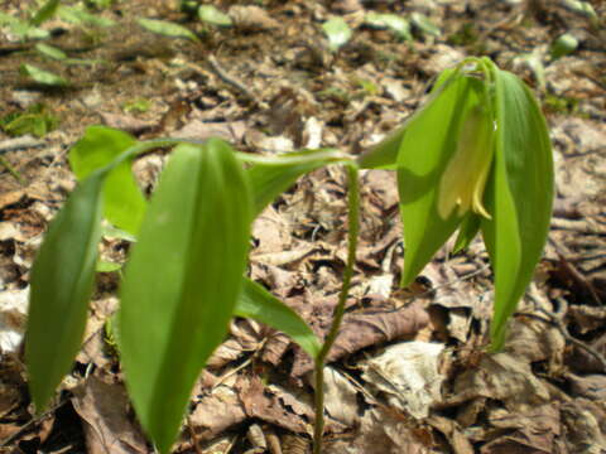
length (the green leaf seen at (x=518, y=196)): 6.0 cm
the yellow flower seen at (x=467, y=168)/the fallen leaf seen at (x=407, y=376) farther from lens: the fallen leaf
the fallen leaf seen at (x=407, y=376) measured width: 2.6 cm
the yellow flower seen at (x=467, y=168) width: 0.9 cm
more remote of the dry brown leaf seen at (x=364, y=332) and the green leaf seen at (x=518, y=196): the dry brown leaf
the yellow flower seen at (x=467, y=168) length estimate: 2.6 cm
